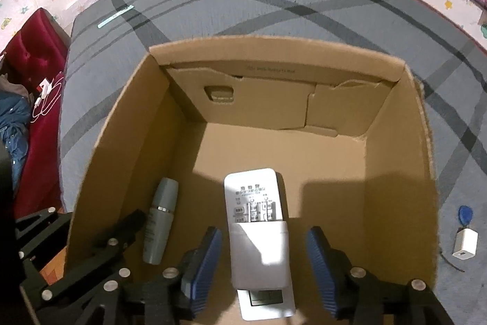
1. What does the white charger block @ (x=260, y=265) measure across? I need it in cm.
4.2 cm
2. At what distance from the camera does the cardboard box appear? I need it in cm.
20.0 cm
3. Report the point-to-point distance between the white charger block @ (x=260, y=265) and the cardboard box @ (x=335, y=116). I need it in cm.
15.4 cm
